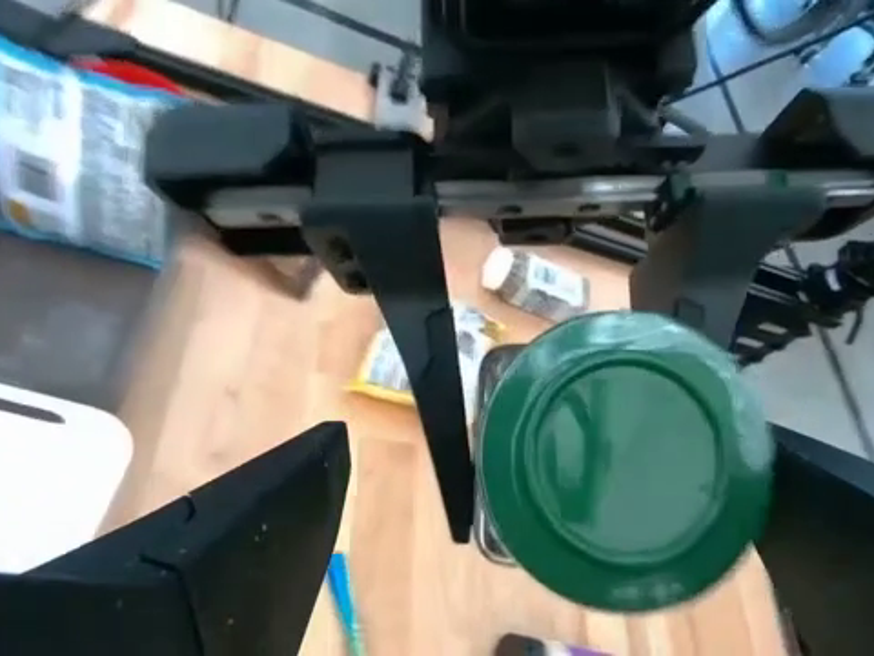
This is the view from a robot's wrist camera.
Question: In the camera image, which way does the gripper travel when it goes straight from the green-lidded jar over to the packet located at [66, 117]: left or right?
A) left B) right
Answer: A

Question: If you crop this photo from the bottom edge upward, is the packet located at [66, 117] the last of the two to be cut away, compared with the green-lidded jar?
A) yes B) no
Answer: A

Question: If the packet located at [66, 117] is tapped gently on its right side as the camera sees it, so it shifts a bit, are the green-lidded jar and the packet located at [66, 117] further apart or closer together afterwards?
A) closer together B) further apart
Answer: B

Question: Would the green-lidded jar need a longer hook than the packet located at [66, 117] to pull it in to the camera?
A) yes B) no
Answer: B

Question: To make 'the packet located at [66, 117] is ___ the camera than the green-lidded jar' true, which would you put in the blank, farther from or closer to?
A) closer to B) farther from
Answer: B

